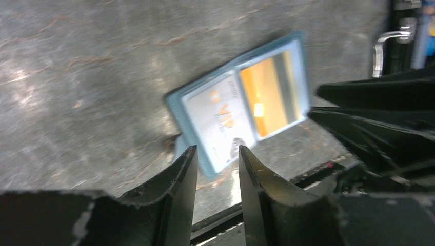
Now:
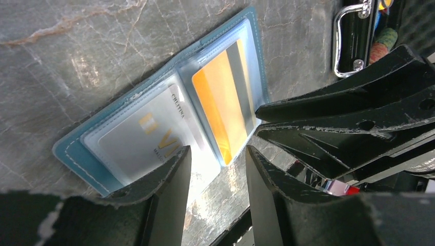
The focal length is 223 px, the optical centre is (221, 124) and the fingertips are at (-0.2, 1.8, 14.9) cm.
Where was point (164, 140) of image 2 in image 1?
[222, 110]
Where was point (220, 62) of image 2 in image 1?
[264, 65]
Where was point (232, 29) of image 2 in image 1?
[280, 44]
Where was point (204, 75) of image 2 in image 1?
[250, 72]
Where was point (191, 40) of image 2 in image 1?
[247, 49]
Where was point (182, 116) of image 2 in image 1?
[235, 96]
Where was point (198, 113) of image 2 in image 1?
[245, 96]
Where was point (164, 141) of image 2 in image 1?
[222, 111]
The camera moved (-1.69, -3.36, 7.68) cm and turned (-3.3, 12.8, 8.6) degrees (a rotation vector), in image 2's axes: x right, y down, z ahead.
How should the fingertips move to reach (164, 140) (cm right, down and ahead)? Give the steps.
In image 1: (222, 110)
Lens distortion: small
Without the rotation = (222, 110) rotated by (3.3, -12.8, -8.6) degrees = (168, 100)
Disparity in y = 100 - 140 = -40 px
Pixels from centre = 100 - 124 = -24 px
Depth = (focal length * move down - pixels from centre * move ahead) / disparity = (223 * (-3.36) - (-24) * 7.68) / (-40) = (-749.28 - (-184.32)) / (-40) = -564.96 / (-40) = 14.1 cm
Right of the camera = (x - centre x) * depth / focal length = (164 - 221) * 14.1 / 223 = -3.6 cm
Down from the camera = (y - centre y) * depth / focal length = (140 - 124) * 14.1 / 223 = 1.0 cm
Offset = (right, down, depth) - fingertips = (-3.6, 1.0, 14.1) - (-0.2, 1.8, 14.9) = (-3.4, -0.8, -0.8) cm
Is that point where the fingertips would close? maybe
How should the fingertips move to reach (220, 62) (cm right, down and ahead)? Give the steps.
In image 1: (264, 65)
Lens distortion: small
Without the rotation = (264, 65) rotated by (3.3, -12.8, -8.6) degrees = (204, 50)
Disparity in x = 204 - 220 = -16 px
Pixels from centre = 204 - 221 = -17 px
Depth = (focal length * move right - pixels from centre * move ahead) / disparity = (223 * (-1.69) - (-17) * 7.68) / (-16) = (-376.87 - (-130.56)) / (-16) = -246.31 / (-16) = 15.4 cm
Right of the camera = (x - centre x) * depth / focal length = (220 - 221) * 15.4 / 223 = -0.1 cm
Down from the camera = (y - centre y) * depth / focal length = (62 - 124) * 15.4 / 223 = -4.3 cm
Offset = (right, down, depth) - fingertips = (-0.1, -4.3, 15.4) - (-0.2, 1.8, 14.9) = (0.1, -6.1, 0.5) cm
Is that point where the fingertips would close? no
